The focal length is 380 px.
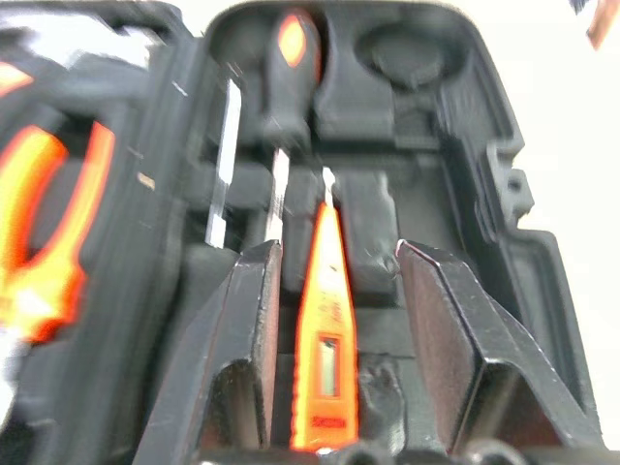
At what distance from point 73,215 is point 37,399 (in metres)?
0.067

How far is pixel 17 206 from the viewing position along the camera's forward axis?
0.150m

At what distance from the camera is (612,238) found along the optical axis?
0.162 m

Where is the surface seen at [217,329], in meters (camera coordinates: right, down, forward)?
(-0.020, 0.021, 0.084)

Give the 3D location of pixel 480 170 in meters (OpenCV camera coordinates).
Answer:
(0.069, -0.026, 0.153)

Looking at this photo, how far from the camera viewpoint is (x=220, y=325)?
8.5 cm

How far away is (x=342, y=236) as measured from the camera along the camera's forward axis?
0.146 metres

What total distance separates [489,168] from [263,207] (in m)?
0.090

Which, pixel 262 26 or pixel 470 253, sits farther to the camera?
pixel 262 26

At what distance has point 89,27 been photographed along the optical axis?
0.204m

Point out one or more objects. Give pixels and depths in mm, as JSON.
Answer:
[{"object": "thin all-orange screwdriver", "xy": [322, 339], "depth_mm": 120}]

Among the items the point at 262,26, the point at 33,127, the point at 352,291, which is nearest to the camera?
the point at 352,291

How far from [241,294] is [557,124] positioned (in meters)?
0.182

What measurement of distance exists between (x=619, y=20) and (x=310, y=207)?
220 mm

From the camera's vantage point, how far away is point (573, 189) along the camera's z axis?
0.175m

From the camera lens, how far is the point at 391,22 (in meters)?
0.197

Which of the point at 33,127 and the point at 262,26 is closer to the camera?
the point at 33,127

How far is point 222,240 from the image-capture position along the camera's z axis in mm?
148
